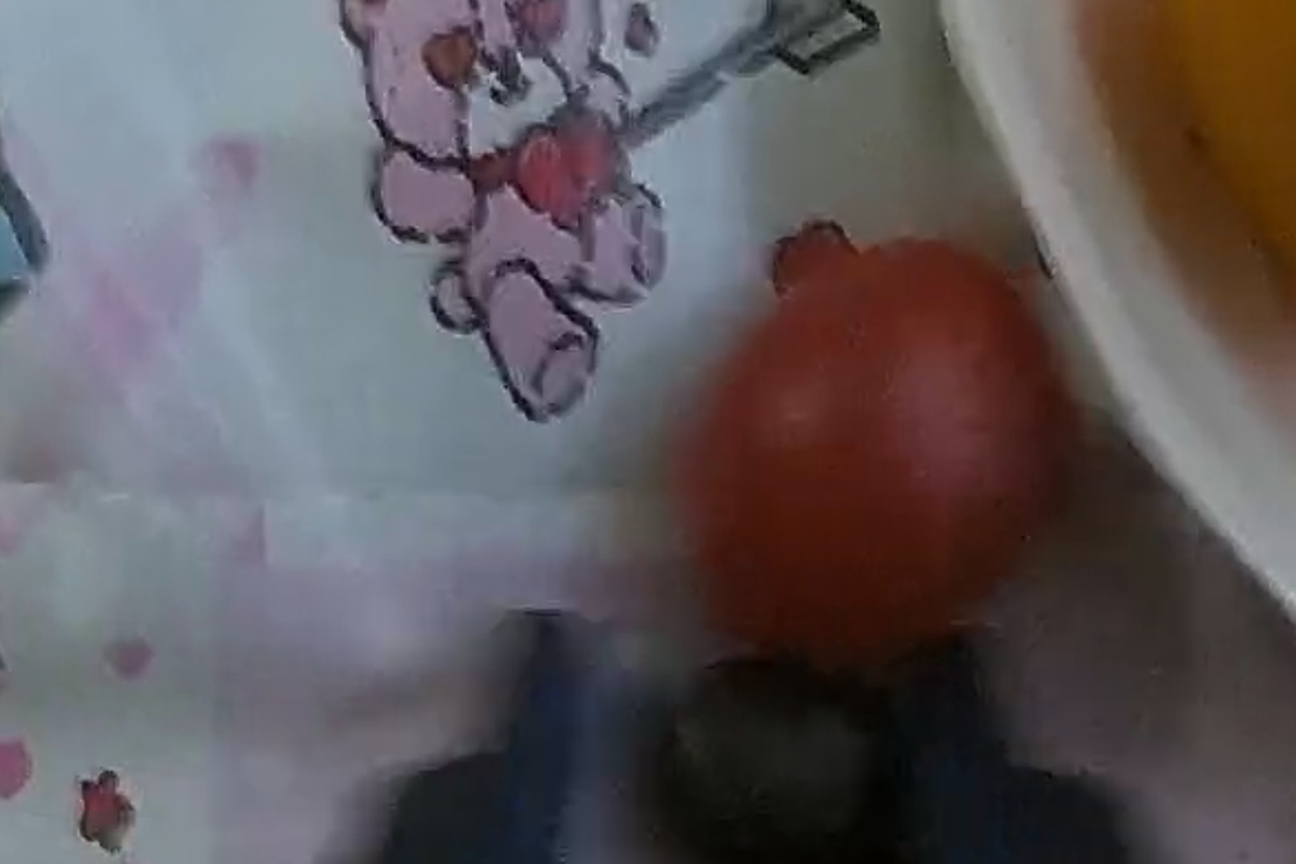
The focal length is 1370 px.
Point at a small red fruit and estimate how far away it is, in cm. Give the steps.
Position in the image: (878, 450)
Opposite edges: (731, 636), (1011, 287)
Apparent span = sqrt((1011 - 731)^2 + (636 - 287)^2) = 447 px
True span: about 3.8 cm
Distance = focal length * true span / apparent span = 1370 * 3.8 / 447 = 11.6 cm
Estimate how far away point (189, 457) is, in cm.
11.2
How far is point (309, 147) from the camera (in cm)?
11.7
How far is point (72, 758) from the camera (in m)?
0.107
